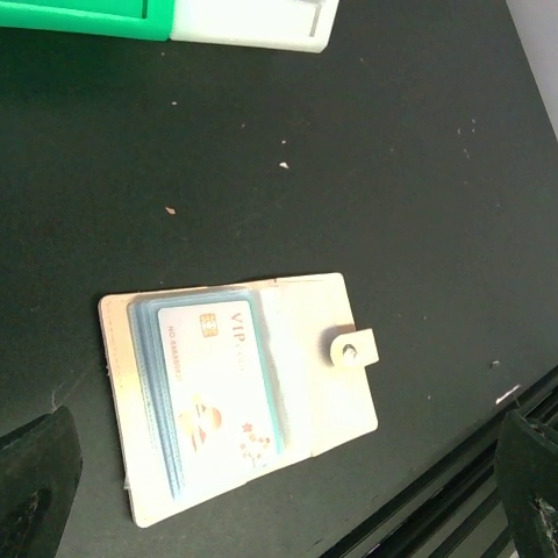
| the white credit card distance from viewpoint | 22.5 cm. |
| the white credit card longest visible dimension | 8.6 cm. |
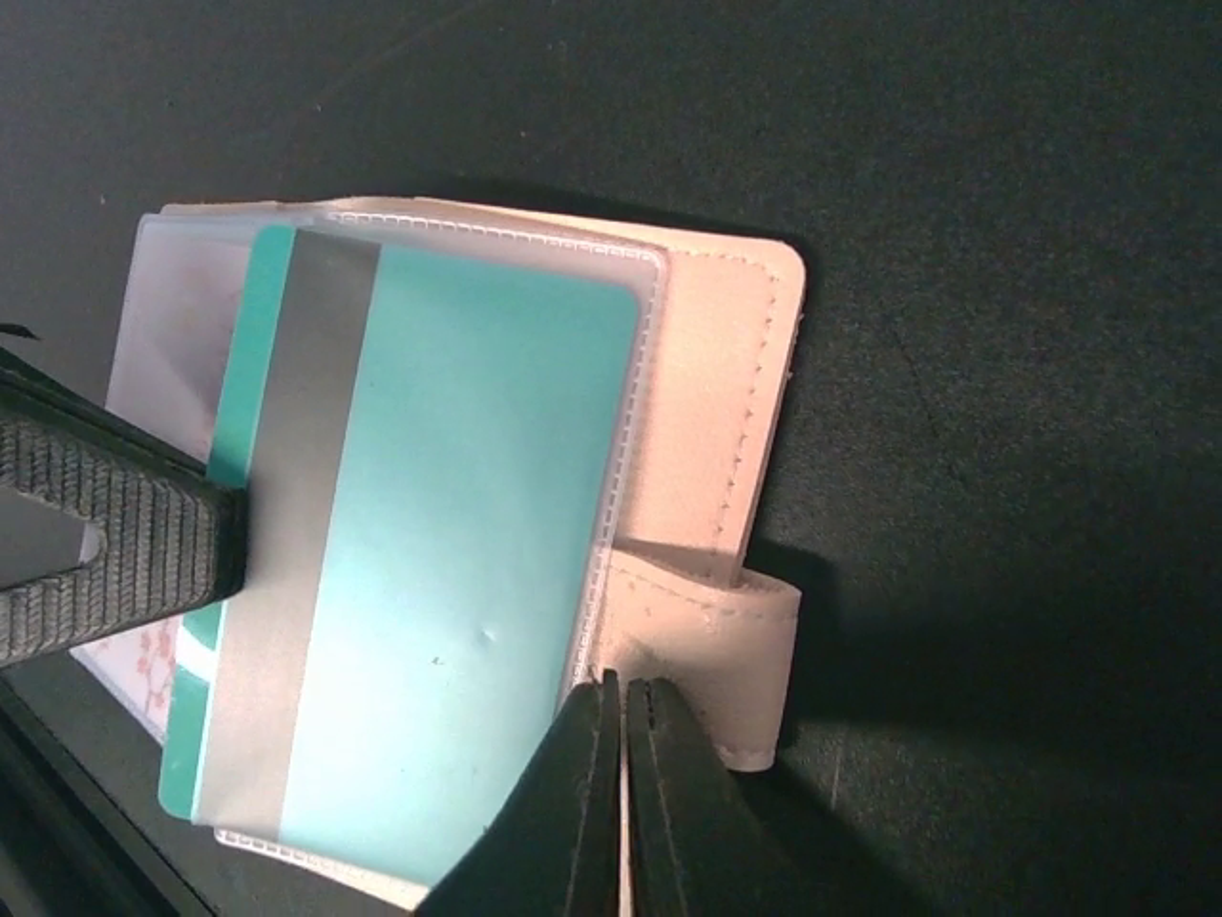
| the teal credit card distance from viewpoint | 10.1 cm. |
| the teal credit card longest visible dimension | 8.6 cm. |
